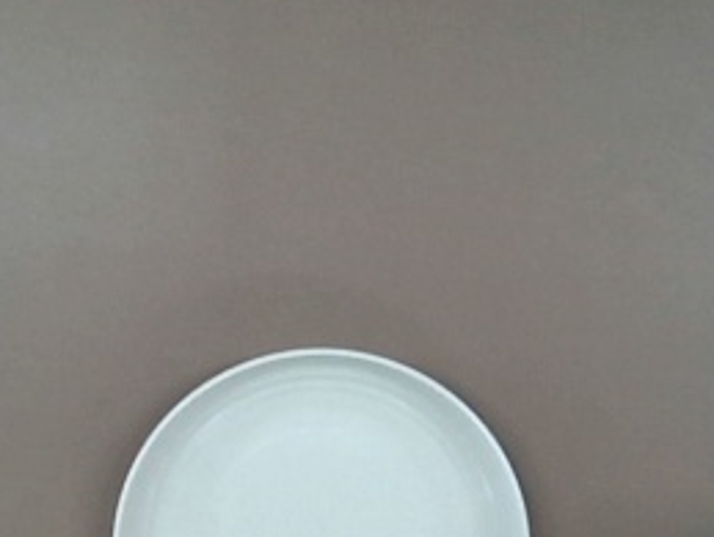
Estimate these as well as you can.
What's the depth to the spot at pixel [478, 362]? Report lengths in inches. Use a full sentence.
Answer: The spot at pixel [478, 362] has a depth from the camera of 20 inches.
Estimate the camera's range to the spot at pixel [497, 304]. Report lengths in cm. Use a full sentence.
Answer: Along the camera's viewing axis, the spot at pixel [497, 304] is 52 centimetres out.
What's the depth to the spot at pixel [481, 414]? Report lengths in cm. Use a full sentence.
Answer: The camera is separated from the spot at pixel [481, 414] by 52 centimetres.
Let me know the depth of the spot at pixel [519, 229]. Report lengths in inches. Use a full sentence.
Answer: Relative to the camera, the spot at pixel [519, 229] sits at a depth of 20 inches.
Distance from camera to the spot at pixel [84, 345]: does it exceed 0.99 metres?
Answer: No.
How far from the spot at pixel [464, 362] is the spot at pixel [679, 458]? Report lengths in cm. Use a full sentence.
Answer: The actual distance between the spot at pixel [679, 458] and the spot at pixel [464, 362] is close to 12 centimetres.
